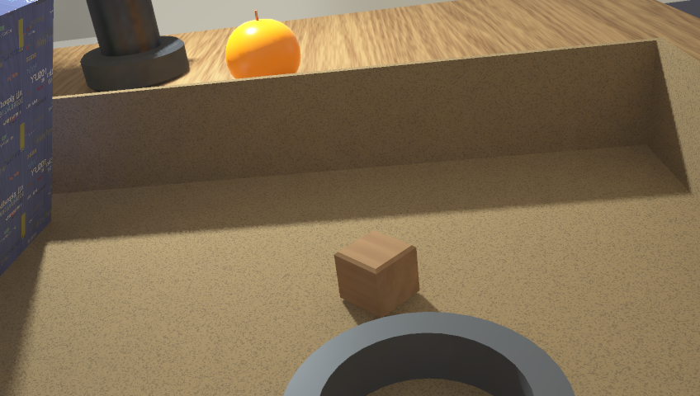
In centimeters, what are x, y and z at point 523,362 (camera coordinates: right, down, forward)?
(6.4, 6.1, 24.3)

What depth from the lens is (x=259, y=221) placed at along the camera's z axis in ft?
1.37

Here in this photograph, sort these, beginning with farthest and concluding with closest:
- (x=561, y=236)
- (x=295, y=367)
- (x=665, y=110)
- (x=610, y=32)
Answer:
(x=610, y=32) → (x=665, y=110) → (x=561, y=236) → (x=295, y=367)

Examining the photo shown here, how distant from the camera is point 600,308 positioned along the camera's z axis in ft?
0.99

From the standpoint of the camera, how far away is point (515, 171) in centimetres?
43.9

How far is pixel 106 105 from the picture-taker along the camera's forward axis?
45.7 cm

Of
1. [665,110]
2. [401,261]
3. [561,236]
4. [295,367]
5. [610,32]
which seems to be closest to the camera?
[295,367]

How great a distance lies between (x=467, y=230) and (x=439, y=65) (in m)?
0.12

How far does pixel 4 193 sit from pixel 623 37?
608 mm

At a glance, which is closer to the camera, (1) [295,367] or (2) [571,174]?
(1) [295,367]

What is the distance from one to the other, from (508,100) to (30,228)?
1.054 feet

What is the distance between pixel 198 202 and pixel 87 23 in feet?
8.59

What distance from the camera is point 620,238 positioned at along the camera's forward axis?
353 mm

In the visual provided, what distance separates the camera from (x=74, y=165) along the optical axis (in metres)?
0.48

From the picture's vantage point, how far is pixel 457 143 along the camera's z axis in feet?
1.51

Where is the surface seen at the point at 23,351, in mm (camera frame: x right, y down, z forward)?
(-160, 75, 324)

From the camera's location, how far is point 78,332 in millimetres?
332

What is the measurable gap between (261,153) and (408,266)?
0.19 meters

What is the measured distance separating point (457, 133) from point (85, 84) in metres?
0.51

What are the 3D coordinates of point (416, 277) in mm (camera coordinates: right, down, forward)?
(33, 39, 324)

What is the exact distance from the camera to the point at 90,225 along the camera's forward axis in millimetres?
438

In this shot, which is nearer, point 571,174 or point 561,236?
point 561,236

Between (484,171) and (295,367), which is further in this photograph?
(484,171)
